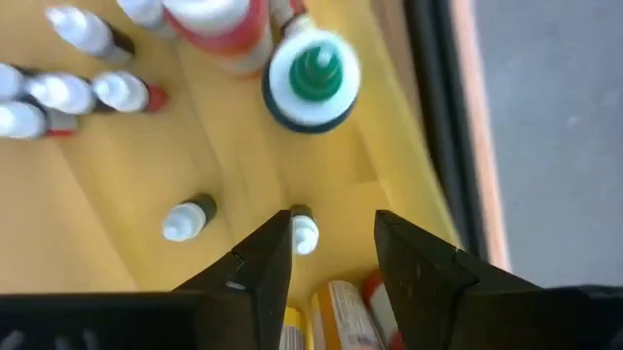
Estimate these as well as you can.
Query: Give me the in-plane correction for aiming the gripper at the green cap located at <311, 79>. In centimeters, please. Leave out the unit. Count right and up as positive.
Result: -1.0, +4.9
